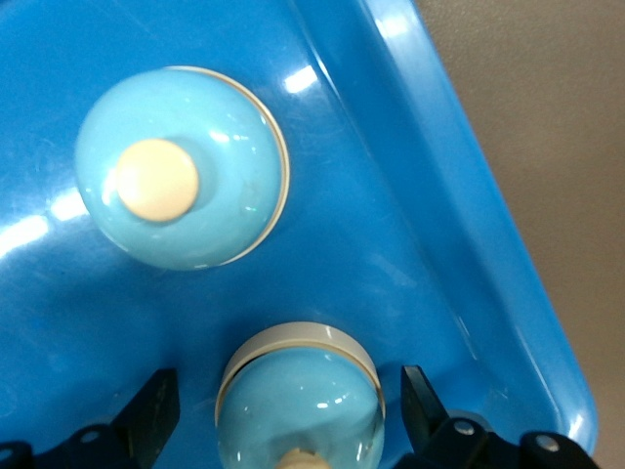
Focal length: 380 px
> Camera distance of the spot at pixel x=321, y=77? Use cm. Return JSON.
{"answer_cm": 12.8}
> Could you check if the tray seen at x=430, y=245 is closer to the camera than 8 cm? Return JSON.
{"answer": false}
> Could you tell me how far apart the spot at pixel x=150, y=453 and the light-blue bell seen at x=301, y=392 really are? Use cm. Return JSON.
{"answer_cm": 5.4}
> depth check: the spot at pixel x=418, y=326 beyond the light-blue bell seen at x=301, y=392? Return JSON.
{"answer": true}
